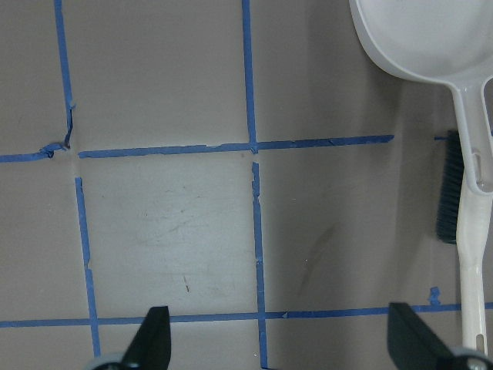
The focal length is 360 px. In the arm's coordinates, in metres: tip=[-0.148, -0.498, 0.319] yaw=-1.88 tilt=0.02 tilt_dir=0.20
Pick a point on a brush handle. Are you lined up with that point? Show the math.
Brush handle: pixel (474, 207)
Spot straight below the gripper: (262, 206)
Error right in the image ≈ 0.251 m
Error up in the image ≈ 0.000 m
Image right, in the arm's axes = (cos(yaw), sin(yaw)) = (cos(-1.88), sin(-1.88)) = (-0.304, -0.953)
Image up, in the arm's axes = (-sin(yaw), cos(yaw)) = (0.953, -0.304)
Move = error right × image right + error up × image up = 0.251 × (-0.304, -0.953) + 0.000 × (0.953, -0.304) = (-0.076, -0.239) m
New position = tip + move = (-0.148, -0.498) + (-0.076, -0.239) = (-0.224, -0.737) m
Length of the move = √((-0.076)² + (-0.239)²) = 0.251 m
Lined up (within 0.02 m)? 0.251 ≥ 0.02, so no
